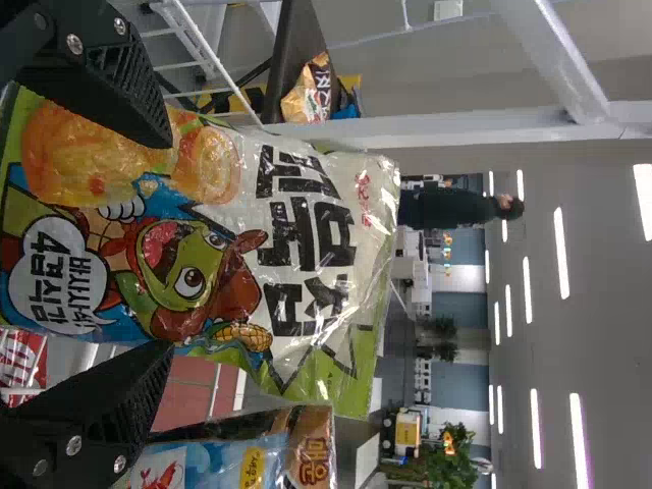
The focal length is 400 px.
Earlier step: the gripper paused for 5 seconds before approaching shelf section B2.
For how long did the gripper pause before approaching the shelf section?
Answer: The gripper paused for 5 seconds.
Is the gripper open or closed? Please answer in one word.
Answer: Open
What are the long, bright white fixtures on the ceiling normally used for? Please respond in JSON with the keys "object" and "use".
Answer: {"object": "ceiling lights", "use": "illuminating the room"}
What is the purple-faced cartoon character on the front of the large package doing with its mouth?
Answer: The cartoon character's face is green rather than purple, and its mouth is wide open.
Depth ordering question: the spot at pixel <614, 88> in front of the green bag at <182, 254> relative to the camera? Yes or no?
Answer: no
